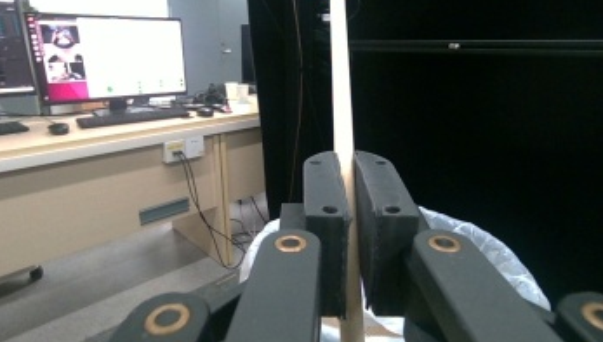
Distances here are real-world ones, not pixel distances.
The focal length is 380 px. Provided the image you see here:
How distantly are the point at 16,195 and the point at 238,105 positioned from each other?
1.008 meters

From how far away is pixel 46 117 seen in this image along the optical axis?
1.588 meters

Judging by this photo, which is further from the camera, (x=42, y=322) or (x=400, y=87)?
(x=42, y=322)

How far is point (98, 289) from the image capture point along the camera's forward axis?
1691 millimetres

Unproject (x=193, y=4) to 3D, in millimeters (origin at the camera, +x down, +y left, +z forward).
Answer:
(-1904, 1228, 4264)

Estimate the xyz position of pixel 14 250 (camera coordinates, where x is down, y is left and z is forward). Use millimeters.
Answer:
(265, 951, 1258)

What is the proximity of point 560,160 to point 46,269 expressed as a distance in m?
2.147

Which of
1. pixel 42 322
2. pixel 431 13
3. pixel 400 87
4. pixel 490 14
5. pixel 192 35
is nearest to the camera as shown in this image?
pixel 490 14

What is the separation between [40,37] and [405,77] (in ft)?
4.574

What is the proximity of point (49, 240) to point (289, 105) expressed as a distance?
0.987m

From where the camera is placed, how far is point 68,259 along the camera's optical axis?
1.910 metres

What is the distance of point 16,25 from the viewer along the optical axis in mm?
1412

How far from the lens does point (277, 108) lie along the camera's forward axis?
148.7 cm

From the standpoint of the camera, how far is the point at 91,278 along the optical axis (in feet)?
5.794

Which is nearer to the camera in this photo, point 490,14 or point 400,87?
point 490,14

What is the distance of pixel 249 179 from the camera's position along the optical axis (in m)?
1.845

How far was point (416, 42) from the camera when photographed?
3.881 feet

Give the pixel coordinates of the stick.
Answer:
[341, 77]
